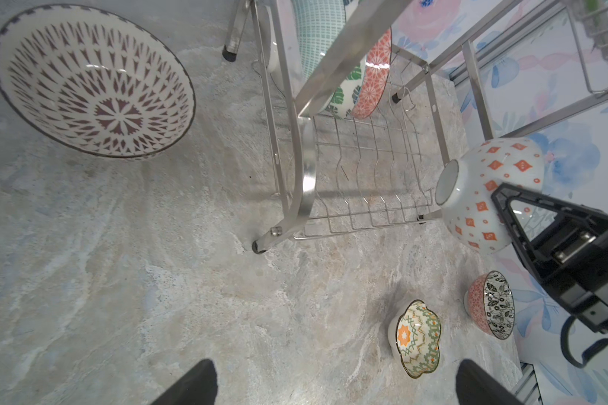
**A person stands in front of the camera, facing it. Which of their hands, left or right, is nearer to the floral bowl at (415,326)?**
left

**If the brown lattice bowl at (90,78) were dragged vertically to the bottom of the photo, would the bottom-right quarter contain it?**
no

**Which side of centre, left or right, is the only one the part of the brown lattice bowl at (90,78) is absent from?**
right

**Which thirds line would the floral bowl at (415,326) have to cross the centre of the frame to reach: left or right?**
left

